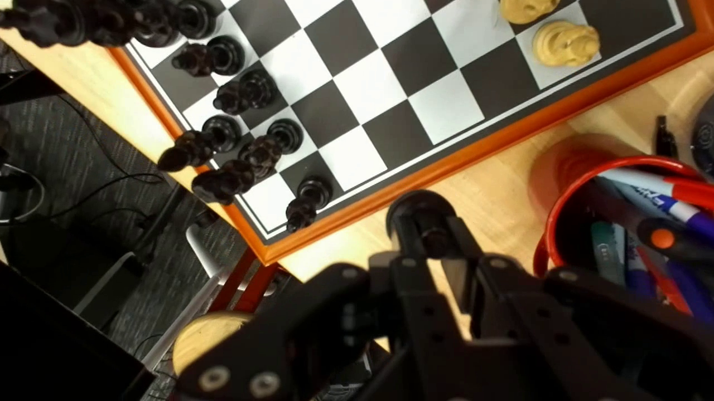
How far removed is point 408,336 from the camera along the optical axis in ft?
0.291

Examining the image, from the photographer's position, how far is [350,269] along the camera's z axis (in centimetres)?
11.9

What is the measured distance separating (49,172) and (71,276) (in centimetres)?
44.5

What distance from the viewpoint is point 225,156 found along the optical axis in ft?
1.086

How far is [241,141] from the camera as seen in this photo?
0.324m

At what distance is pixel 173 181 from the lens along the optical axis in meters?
1.331

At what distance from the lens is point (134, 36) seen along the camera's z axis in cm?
26.0

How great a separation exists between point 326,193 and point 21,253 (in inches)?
66.28

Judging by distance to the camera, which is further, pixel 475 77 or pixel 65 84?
pixel 65 84

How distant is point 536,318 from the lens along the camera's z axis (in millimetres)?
93

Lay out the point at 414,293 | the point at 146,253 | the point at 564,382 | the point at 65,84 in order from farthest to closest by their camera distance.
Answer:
the point at 146,253 → the point at 65,84 → the point at 414,293 → the point at 564,382

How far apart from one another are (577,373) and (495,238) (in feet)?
0.917

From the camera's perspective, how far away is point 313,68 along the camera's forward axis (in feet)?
0.962

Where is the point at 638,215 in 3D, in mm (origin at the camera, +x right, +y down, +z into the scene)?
(166, 9, 243)

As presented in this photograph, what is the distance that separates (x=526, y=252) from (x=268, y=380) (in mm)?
306

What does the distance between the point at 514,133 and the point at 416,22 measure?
10.3 centimetres

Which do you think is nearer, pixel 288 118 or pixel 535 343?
pixel 535 343

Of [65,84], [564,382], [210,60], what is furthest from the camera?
[65,84]

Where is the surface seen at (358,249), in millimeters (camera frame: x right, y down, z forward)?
(1, 44, 369)

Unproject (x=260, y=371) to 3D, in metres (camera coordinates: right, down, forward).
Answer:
(-0.020, 0.035, 0.084)

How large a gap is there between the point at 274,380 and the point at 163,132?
1.067 ft

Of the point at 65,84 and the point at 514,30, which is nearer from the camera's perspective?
the point at 514,30

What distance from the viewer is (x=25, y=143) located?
5.255 ft
